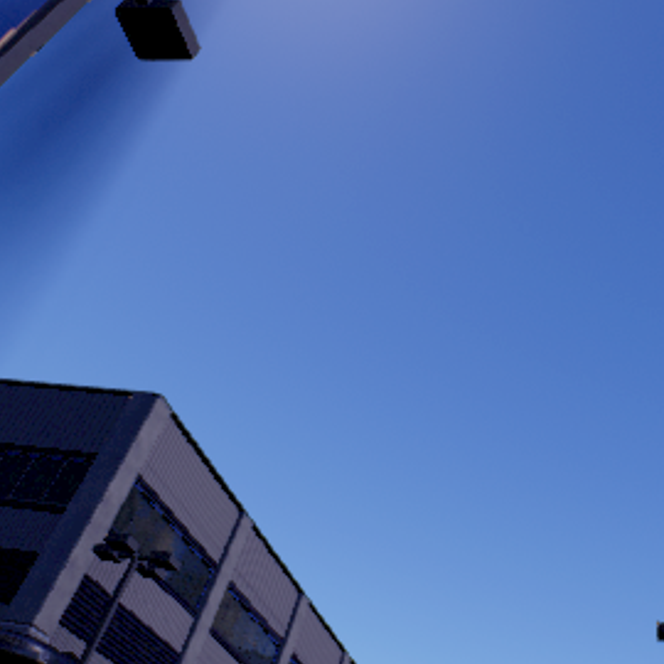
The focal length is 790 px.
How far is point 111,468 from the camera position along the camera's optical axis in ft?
85.2

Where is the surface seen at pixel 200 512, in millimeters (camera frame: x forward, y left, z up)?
(30612, 4369, -6518)

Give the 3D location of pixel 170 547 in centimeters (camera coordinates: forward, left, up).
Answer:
(2933, 515, -738)

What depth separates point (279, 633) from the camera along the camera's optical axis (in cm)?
3733

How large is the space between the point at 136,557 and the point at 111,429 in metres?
4.90

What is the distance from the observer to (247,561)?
1342 inches

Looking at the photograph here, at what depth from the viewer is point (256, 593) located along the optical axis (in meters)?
35.1

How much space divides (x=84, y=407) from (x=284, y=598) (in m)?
14.6

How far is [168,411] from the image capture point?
1100 inches

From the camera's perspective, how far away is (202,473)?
3055 centimetres

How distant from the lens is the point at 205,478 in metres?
30.7

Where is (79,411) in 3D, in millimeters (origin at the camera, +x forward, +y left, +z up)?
(28222, 7831, -2534)

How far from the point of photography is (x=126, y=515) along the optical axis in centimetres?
2699

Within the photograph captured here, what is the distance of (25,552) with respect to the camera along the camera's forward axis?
25098 mm
